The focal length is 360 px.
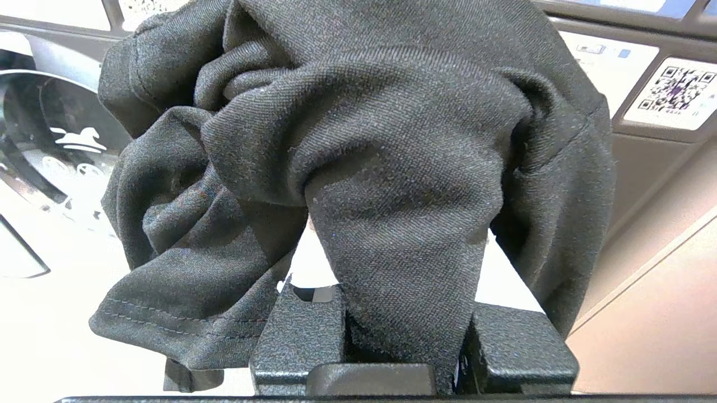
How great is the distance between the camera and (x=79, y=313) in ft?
3.56

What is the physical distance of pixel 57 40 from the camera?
523 mm

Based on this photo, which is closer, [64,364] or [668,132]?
[668,132]

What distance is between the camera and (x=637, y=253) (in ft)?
2.23

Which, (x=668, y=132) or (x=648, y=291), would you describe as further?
(x=648, y=291)

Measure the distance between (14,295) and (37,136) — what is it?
0.73m

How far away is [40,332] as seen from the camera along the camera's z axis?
1033 mm

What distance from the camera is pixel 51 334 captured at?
1.03 meters

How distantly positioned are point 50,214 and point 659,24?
1.15 metres

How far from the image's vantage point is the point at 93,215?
83.3 cm

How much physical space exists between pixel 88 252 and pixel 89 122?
0.46m

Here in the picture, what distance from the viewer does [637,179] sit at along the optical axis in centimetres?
56.3

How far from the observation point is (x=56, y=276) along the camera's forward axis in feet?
3.78

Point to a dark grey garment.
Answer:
(364,129)

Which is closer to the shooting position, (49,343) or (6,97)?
(6,97)

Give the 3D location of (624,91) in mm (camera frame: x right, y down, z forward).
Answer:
(334, -144, 457)

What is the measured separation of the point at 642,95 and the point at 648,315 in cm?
54.8

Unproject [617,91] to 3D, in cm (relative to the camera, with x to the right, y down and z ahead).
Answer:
(32.5, -14.4, 45.6)
